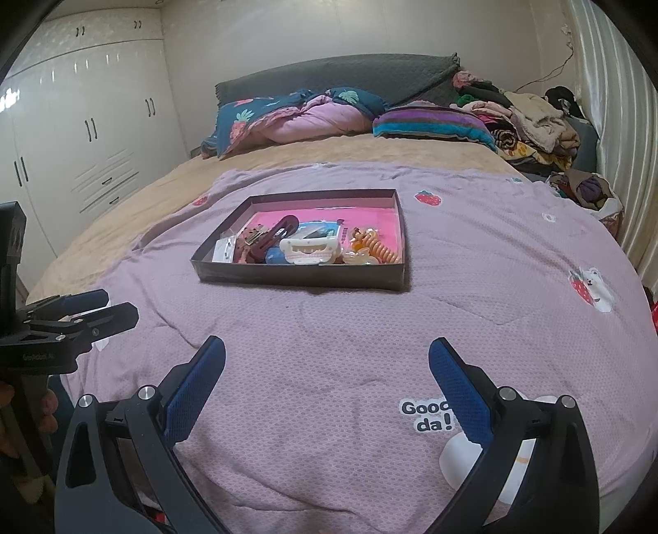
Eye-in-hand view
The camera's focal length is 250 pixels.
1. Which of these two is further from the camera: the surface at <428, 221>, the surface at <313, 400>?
surface at <428, 221>
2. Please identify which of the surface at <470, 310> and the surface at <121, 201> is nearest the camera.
surface at <470, 310>
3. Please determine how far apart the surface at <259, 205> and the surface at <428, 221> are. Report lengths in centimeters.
34.2
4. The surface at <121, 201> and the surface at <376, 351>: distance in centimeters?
259.9
